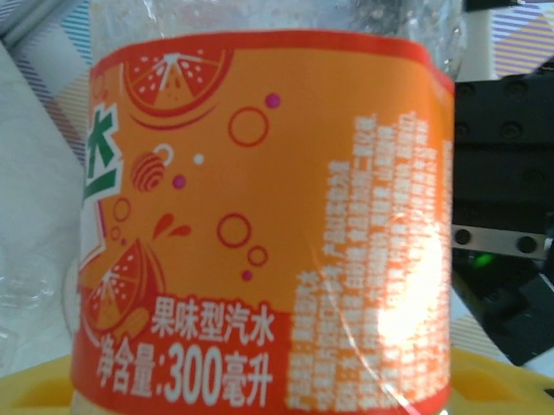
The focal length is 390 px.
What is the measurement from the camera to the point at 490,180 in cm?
14.1

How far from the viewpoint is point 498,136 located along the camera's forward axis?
0.138 metres

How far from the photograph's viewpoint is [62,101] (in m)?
0.672

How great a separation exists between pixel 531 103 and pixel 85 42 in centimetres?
70.6

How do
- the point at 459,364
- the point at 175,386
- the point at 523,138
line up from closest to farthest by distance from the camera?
1. the point at 175,386
2. the point at 459,364
3. the point at 523,138

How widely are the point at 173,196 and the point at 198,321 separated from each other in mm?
16

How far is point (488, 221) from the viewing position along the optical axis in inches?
5.82

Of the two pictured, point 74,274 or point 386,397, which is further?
point 74,274

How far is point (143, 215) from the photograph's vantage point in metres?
0.051

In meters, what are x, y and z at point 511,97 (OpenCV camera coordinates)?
(0.080, -0.038, 0.136)

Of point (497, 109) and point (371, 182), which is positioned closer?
point (371, 182)

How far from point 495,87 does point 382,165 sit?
0.369 ft

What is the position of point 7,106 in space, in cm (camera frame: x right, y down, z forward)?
(-38.2, -14.3, 52.9)

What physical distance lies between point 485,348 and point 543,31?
47.2 cm

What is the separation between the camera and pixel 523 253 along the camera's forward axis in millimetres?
142

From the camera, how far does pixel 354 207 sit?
50mm

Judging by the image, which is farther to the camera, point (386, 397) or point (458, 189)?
point (458, 189)

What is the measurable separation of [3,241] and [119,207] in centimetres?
45.1

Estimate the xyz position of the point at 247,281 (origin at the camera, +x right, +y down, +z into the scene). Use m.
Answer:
(-0.004, 0.009, 0.048)

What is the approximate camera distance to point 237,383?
1.84 inches

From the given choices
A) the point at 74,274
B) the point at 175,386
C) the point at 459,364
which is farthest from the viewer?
the point at 74,274

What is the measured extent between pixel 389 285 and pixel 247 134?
0.087ft

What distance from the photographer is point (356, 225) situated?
0.050m
